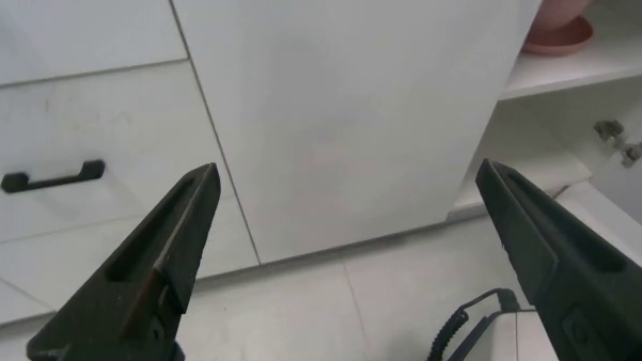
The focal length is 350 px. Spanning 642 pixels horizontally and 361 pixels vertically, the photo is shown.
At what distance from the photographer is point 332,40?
14.85 inches

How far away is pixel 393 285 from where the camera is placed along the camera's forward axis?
779mm

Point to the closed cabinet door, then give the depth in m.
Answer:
[347,100], 0.445 m

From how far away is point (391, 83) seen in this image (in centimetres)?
44.1

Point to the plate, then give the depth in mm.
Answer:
(561,36), 591 mm

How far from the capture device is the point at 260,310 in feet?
2.456

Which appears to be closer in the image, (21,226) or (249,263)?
(21,226)

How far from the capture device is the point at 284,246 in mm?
675

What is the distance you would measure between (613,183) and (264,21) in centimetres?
83.2

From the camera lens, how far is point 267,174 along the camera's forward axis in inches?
20.20

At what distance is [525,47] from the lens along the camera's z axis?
58.9 cm

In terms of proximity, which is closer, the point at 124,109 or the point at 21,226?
the point at 124,109

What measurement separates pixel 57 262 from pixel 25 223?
0.109m

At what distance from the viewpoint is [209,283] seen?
787 mm

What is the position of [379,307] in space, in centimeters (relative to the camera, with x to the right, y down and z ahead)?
(12.4, 27.1, 74.8)

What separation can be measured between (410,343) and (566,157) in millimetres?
580

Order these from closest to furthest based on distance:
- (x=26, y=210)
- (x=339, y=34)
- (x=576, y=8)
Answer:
(x=339, y=34), (x=26, y=210), (x=576, y=8)

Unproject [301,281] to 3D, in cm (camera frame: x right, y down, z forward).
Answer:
(-4.4, 22.7, 78.9)

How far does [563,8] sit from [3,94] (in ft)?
2.443
